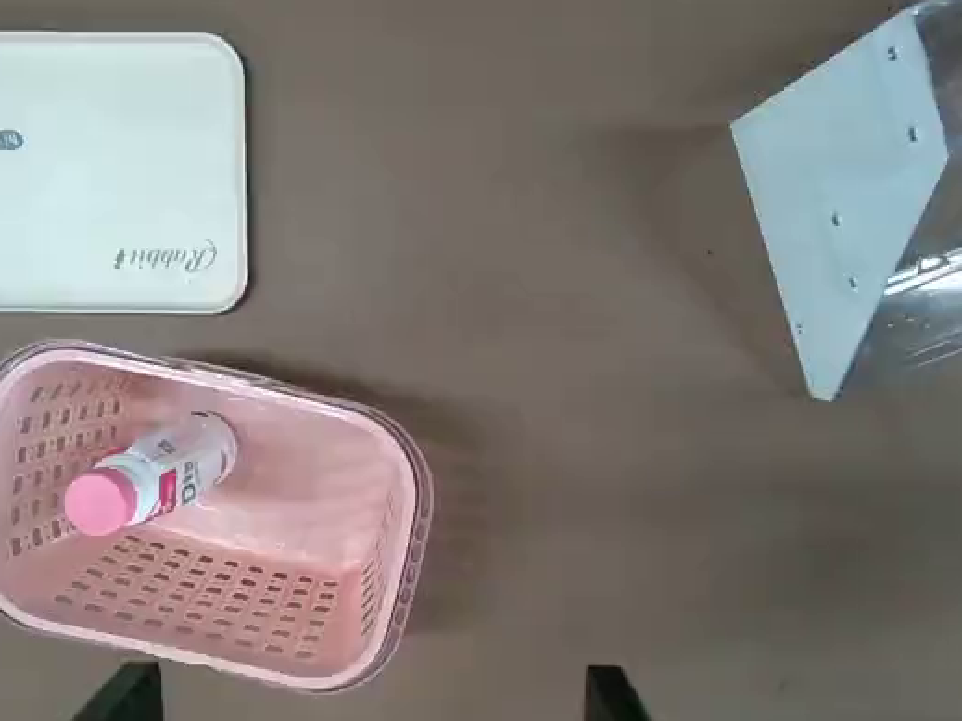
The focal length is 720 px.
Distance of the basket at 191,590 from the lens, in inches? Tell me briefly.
22.2 inches, roughly.
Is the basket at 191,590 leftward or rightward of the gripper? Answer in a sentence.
It's left for the basket at 191,590.
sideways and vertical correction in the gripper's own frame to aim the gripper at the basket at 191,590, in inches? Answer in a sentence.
Shift 6.9 inches left and 4.6 inches down.
